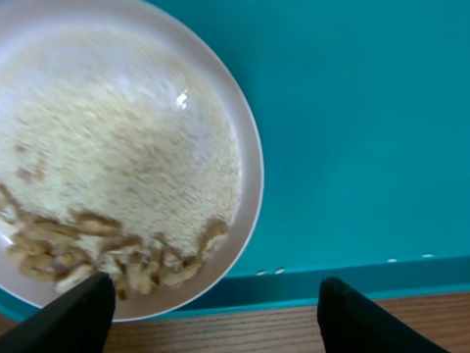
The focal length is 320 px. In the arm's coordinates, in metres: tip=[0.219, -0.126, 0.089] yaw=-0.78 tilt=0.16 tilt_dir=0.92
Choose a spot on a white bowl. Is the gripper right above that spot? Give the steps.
White bowl: pixel (4, 20)
Spot straight below the gripper: (219, 190)
Error right in the image ≈ -0.103 m
Error up in the image ≈ 0.085 m
Image right, in the arm's axes = (cos(yaw), sin(yaw)) = (cos(-0.78), sin(-0.78)) = (0.711, -0.703)
Image up, in the arm's axes = (-sin(yaw), cos(yaw)) = (0.703, 0.711)
Move = error right * image right + error up * image up = -0.103 * (0.711, -0.703) + 0.085 * (0.703, 0.711) = (-0.013, 0.133) m
Goal = tip + move = (0.219, -0.126) + (-0.013, 0.133) = (0.206, 0.007) m
Distance to move = sqrt((-0.013)^2 + 0.133^2) = 0.134 m
Lined up (within 0.02 m)? 0.134 >= 0.02, so no
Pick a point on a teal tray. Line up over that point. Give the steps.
Teal tray: pixel (385, 81)
Spot straight below the gripper: (219, 190)
Error right in the image ≈ 0.087 m
Error up in the image ≈ 0.060 m
Image right, in the arm's axes = (cos(yaw), sin(yaw)) = (cos(-0.78), sin(-0.78)) = (0.711, -0.703)
Image up, in the arm's axes = (-sin(yaw), cos(yaw)) = (0.703, 0.711)
Move = error right * image right + error up * image up = 0.087 * (0.711, -0.703) + 0.060 * (0.703, 0.711) = (0.104, -0.019) m
Goal = tip + move = (0.219, -0.126) + (0.104, -0.019) = (0.323, -0.145) m
Distance to move = sqrt(0.104^2 + (-0.019)^2) = 0.106 m
Lined up to begin with (within 0.02 m)? 0.106 >= 0.02, so no
